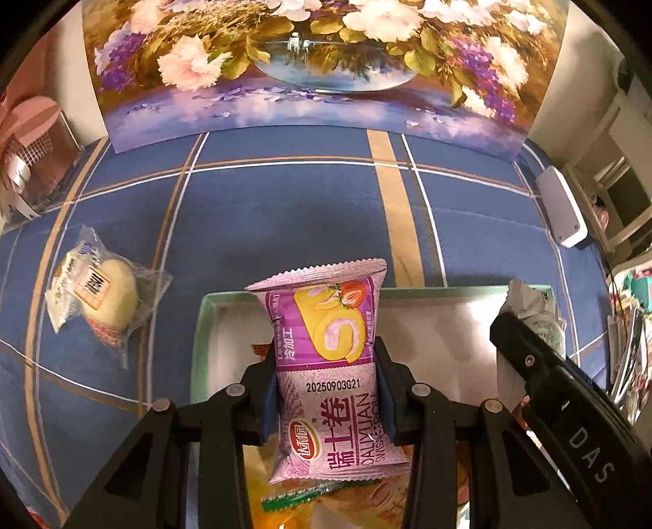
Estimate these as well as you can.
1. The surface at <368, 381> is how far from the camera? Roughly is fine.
3 in
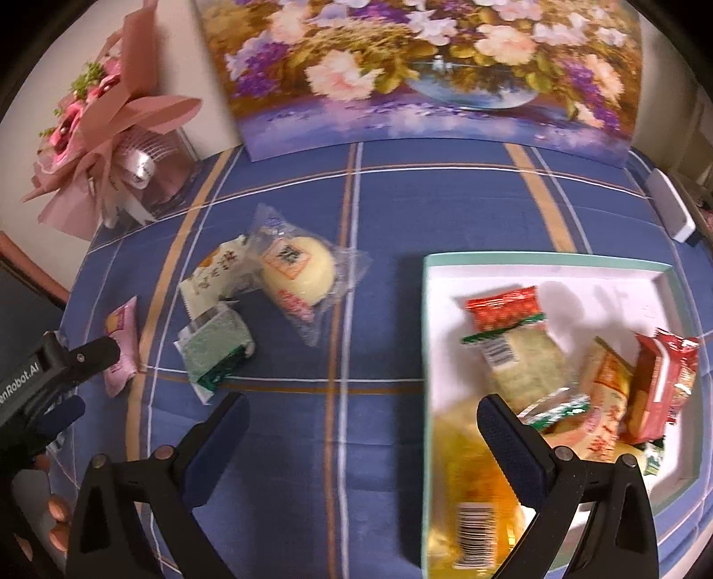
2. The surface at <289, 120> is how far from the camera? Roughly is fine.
11 in
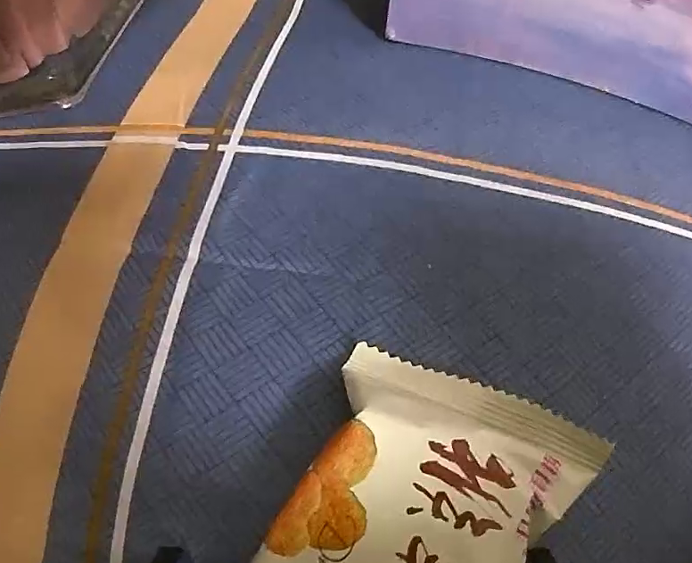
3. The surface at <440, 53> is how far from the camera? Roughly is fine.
8 in
